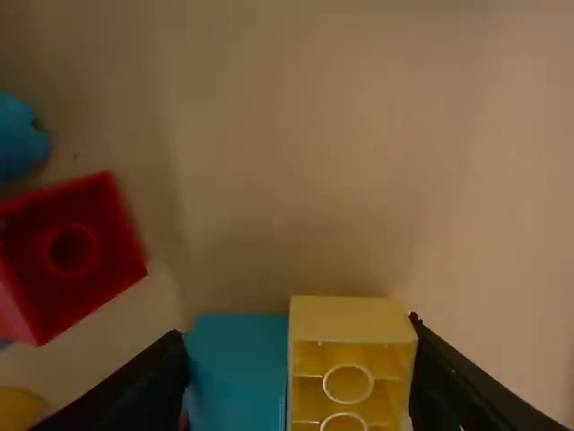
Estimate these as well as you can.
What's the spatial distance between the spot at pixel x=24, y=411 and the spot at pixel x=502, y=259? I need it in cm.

Approximately 16.2cm.

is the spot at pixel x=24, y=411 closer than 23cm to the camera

yep

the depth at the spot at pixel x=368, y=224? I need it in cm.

Roughly 9.9cm.

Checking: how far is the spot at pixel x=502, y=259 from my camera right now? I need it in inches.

4.0in, roughly.

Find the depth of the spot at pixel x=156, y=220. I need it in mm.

It's roughly 101mm from the lens.

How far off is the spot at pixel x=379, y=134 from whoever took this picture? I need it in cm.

Looks like 9.1cm.

